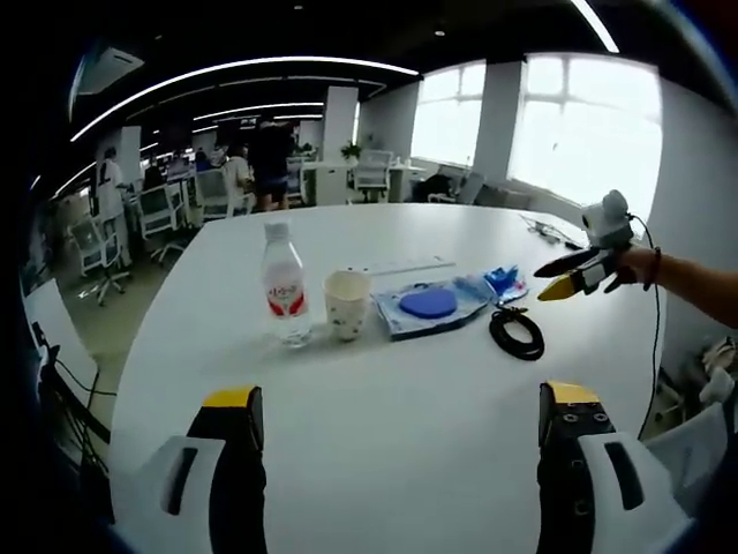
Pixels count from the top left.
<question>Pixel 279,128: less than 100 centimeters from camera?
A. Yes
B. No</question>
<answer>B</answer>
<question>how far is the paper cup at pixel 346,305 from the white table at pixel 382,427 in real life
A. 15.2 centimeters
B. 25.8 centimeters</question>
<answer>A</answer>
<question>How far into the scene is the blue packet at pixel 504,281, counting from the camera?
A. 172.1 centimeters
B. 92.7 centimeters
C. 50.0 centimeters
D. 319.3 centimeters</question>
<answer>C</answer>
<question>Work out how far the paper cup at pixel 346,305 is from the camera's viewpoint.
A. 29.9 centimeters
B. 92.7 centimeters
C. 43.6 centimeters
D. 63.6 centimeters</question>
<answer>A</answer>
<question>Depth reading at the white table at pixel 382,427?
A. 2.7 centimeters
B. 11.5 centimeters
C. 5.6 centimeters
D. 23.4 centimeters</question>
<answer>D</answer>
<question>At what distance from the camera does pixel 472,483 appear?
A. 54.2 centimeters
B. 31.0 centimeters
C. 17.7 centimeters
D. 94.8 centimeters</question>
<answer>C</answer>
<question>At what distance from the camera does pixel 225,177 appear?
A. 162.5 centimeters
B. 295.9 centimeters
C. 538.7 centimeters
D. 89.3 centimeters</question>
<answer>A</answer>
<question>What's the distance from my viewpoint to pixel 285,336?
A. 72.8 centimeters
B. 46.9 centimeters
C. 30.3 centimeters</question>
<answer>C</answer>
